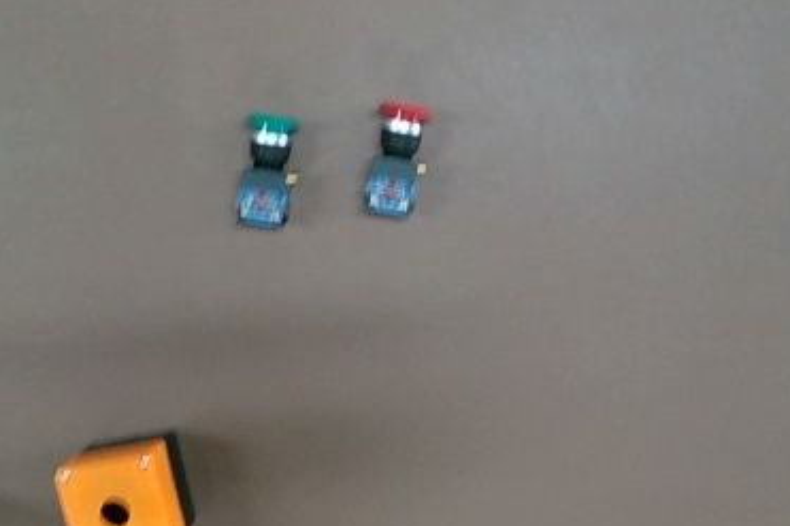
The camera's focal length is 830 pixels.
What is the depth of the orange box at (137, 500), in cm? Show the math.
Real span ≈ 9.0 cm
Endpoints: (63, 513), (189, 492)
Span in pixels = √((189 − 63)² + (513 − 492)²) = 128 px
Distance from the camera = focal length × real span ÷ span in pixels = 830 × 9.0 ÷ 128 = 58.4 cm
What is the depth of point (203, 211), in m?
0.619
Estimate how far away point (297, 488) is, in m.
0.653
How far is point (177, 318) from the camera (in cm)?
63.2
